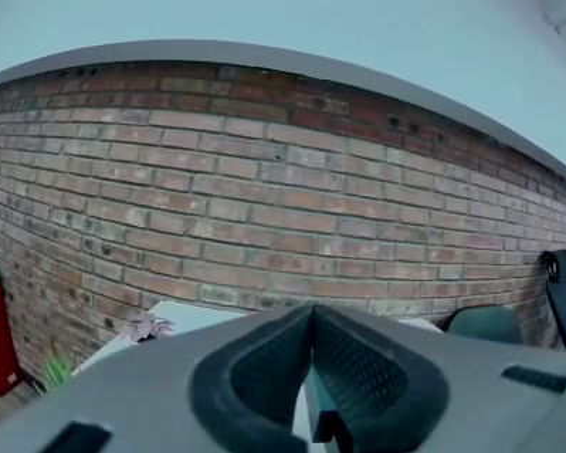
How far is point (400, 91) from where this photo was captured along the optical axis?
46.7cm

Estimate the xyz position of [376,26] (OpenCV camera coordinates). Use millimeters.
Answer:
(243, -545, 402)

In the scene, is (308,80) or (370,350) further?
(308,80)

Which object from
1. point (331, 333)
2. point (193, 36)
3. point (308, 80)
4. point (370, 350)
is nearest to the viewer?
point (370, 350)

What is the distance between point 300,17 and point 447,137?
1.966ft

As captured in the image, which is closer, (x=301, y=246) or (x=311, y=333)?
(x=311, y=333)

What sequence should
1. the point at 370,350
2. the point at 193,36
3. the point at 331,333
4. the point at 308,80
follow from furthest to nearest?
the point at 308,80, the point at 193,36, the point at 331,333, the point at 370,350

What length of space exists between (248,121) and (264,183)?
0.18m

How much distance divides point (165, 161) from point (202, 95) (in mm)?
213

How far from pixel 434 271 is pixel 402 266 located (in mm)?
132

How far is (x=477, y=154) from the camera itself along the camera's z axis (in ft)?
1.87

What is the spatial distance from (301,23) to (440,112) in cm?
49.4

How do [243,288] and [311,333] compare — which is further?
[243,288]

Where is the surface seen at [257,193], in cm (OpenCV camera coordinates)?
(-6.8, -8.5, 55.7)

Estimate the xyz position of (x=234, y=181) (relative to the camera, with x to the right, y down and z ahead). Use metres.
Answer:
(-0.129, -0.118, 0.554)

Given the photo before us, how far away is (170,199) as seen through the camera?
1.810 feet

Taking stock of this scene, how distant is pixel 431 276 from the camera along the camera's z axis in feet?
1.92

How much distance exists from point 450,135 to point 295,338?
81.6 cm

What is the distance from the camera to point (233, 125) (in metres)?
0.55

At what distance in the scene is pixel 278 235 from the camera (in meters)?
0.56

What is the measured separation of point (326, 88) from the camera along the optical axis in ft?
1.78

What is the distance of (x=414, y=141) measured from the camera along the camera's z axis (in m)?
0.56

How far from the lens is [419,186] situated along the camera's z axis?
0.57m
